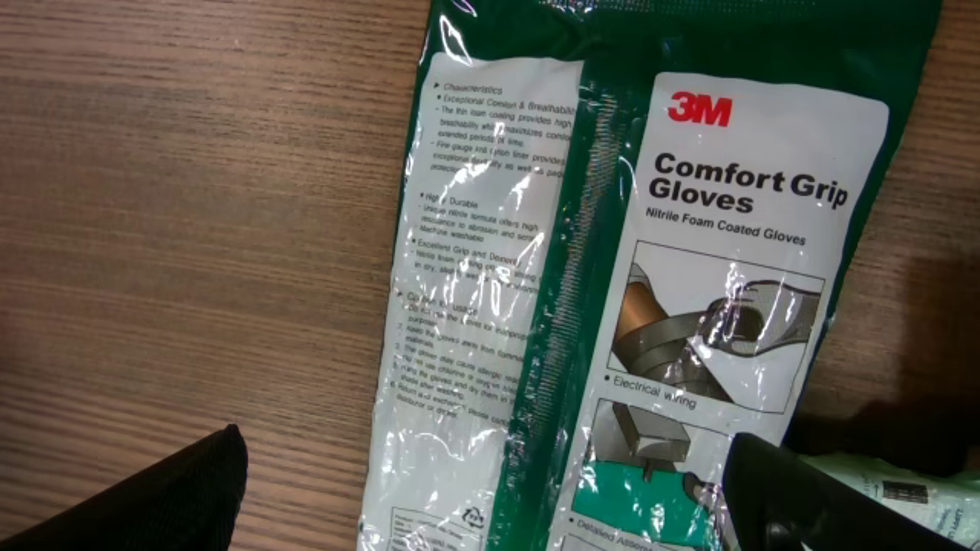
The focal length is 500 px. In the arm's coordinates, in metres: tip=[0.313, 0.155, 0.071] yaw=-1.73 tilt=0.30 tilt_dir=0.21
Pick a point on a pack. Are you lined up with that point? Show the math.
Pack: pixel (490, 276)
Where the gripper would land: (508, 355)
Gap right in the image ≈ -0.006 m
Gap up in the image ≈ 0.024 m
Image right, in the arm's axes = (cos(yaw), sin(yaw)) = (cos(-1.73), sin(-1.73)) = (-0.159, -0.987)
Image up, in the arm's axes = (-sin(yaw), cos(yaw)) = (0.987, -0.159)
Move = gap right × image right + gap up × image up = -0.006 × (-0.159, -0.987) + 0.024 × (0.987, -0.159) = (0.025, 0.002) m
Goal = tip + move = (0.313, 0.155) + (0.025, 0.002) = (0.338, 0.157) m
Distance to move = √(0.025² + 0.002²) = 0.025 m
Lined up (within 0.02 m)? 0.025 ≥ 0.02, so no
